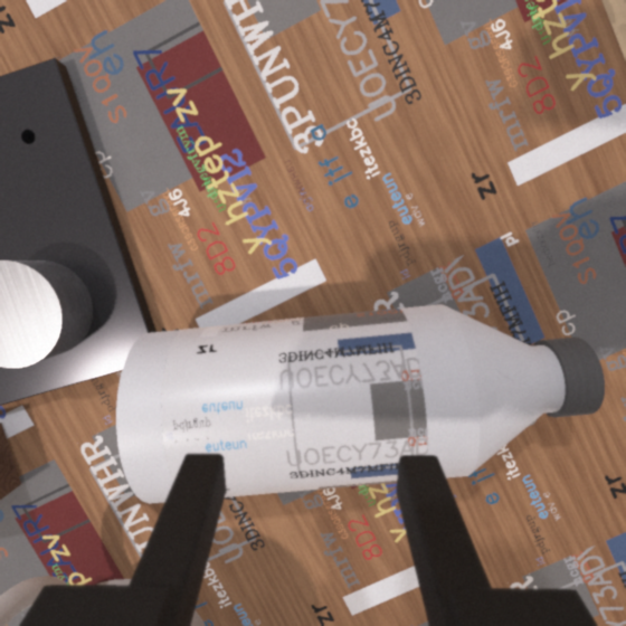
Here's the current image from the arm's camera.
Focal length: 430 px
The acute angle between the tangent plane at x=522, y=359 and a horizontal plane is 50 deg.
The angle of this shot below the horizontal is 83 deg.
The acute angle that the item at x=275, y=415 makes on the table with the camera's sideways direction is 6 deg.
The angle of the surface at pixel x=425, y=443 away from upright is 77 deg.
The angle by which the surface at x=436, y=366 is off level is 29 deg.
